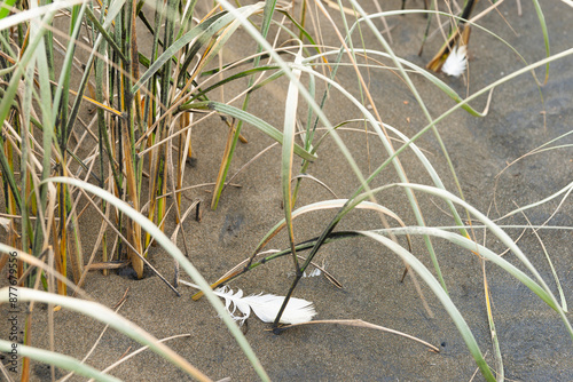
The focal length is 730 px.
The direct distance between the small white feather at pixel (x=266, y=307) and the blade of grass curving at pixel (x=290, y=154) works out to 174 mm.
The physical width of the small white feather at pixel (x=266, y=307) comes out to 22 mm.
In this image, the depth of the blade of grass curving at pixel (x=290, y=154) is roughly 436 mm.
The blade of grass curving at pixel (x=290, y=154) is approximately 5 mm in width.
